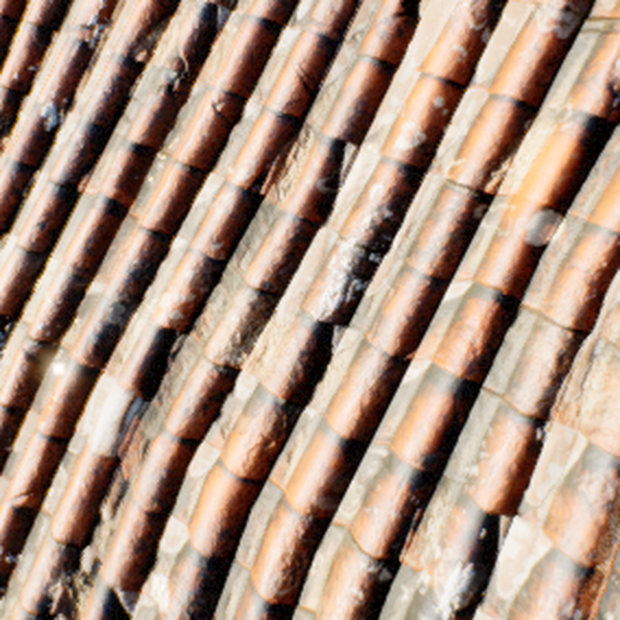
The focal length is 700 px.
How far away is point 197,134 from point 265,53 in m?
0.29

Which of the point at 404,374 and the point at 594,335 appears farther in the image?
the point at 404,374

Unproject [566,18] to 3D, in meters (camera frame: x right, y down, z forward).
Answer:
(0.57, -0.66, 1.57)

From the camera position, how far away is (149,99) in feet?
6.28

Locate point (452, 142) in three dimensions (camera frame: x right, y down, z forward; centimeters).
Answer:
(34, -41, 169)

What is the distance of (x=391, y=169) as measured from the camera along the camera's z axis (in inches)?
66.1

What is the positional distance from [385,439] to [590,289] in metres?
0.57

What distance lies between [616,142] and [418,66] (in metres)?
0.49

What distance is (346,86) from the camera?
1745 mm

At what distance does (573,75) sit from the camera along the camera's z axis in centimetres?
159

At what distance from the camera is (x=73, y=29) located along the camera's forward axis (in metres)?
2.02

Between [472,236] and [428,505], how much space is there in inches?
24.6

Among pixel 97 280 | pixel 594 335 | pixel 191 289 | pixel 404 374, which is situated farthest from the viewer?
pixel 97 280

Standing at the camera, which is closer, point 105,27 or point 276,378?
point 276,378

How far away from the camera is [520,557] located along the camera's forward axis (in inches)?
62.7

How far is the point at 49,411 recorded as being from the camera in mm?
1978

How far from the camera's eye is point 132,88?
1.99 m

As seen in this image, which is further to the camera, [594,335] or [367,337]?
[367,337]

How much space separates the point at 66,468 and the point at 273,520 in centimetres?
66

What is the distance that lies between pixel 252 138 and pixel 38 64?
0.85 metres

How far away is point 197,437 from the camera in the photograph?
188 centimetres

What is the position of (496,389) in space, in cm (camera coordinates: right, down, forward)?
(41, 17, 162)

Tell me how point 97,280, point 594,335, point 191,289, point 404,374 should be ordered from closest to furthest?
1. point 594,335
2. point 404,374
3. point 191,289
4. point 97,280
